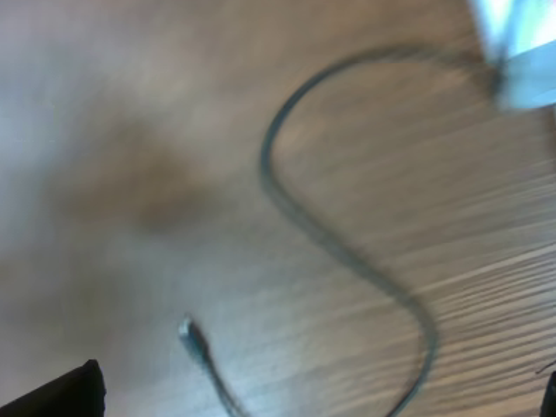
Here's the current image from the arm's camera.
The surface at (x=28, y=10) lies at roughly thirty-one centimetres from the camera.
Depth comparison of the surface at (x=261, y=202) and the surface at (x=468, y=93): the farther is the surface at (x=261, y=202).
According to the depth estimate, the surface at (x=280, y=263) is thirty-two centimetres from the camera.
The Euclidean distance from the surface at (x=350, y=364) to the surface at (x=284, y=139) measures seventeen centimetres.
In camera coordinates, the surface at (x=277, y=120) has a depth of twenty-nine centimetres.
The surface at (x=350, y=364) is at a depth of thirty-three centimetres.
